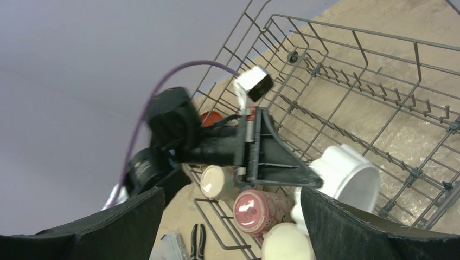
how far ahead of the gripper tips is the pink mug along its axis
[cm] Approximately 15.1 centimeters.
how far sideways is the pink mug from the tool tip
[cm] Right 5.9 centimeters.
